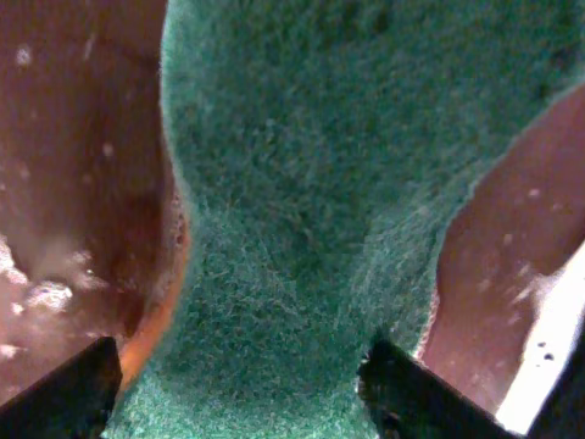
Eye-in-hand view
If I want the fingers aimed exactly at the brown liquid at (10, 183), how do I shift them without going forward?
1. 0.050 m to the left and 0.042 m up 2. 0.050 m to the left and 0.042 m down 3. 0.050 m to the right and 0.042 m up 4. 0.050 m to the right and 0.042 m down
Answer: 1
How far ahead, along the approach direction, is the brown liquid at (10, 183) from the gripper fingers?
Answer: 0.010 m
